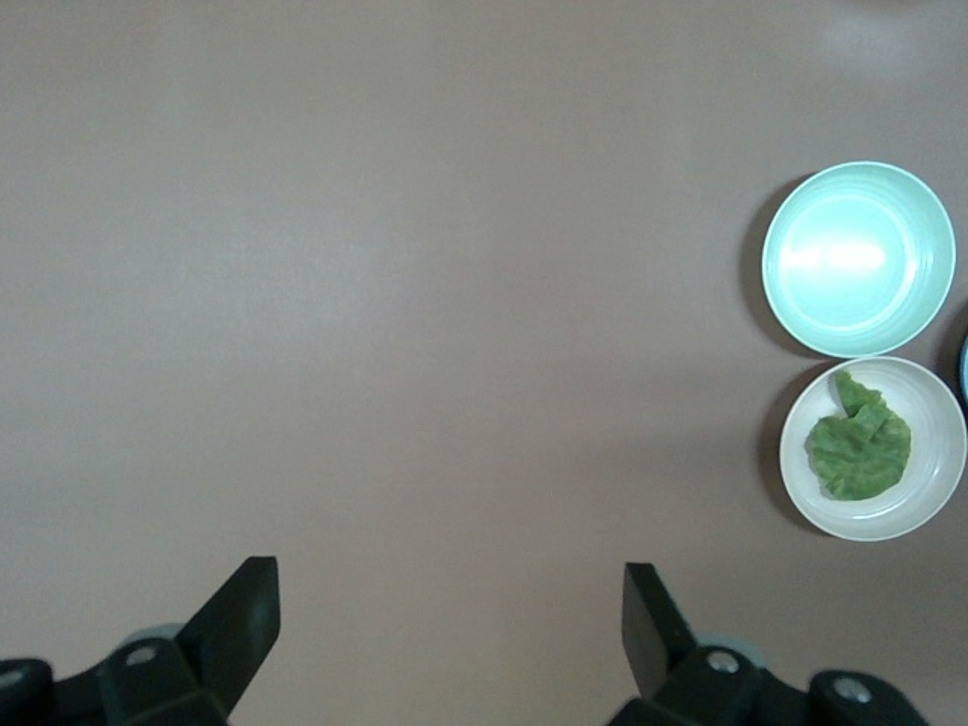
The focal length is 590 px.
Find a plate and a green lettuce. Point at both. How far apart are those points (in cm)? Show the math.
Plate: at (858, 248), depth: about 61.0 cm
Green lettuce: at (858, 452), depth: about 62.5 cm
Offset across the image: about 21.7 cm
Depth offset = 62.5 - 61.0 = 1.5 cm
Total distance = sqrt(offset across the image^2 + depth offset^2) = sqrt(21.7^2 + 1.5^2) = 21.8 cm
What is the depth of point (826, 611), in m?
0.65
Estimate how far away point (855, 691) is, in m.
0.10
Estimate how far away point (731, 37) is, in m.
0.60
